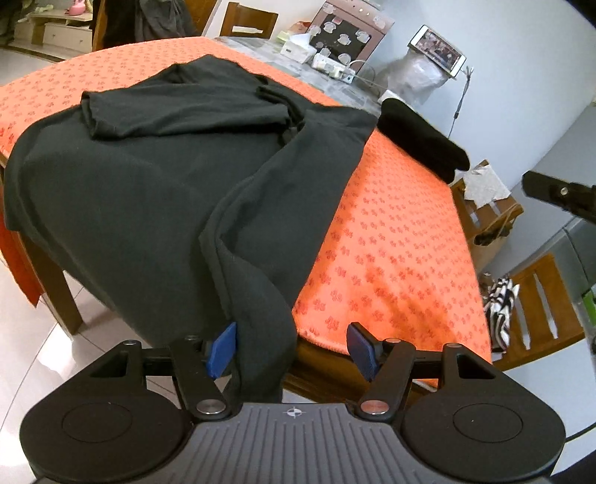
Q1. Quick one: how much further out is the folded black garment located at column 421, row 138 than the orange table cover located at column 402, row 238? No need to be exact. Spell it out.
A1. two hundred twenty-two millimetres

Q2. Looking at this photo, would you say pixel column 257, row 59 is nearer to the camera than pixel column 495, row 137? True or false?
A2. true

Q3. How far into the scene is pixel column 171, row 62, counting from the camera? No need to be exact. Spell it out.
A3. three hundred fifty-nine millimetres

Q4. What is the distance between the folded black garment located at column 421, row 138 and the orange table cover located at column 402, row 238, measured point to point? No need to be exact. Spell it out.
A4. three hundred seventy-six millimetres

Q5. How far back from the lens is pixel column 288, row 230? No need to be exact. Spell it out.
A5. two hundred eight millimetres

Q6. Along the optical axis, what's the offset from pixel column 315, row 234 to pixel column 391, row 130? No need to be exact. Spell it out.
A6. three hundred seventy-six millimetres

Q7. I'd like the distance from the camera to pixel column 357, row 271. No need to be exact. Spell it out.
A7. two hundred fifty-six millimetres

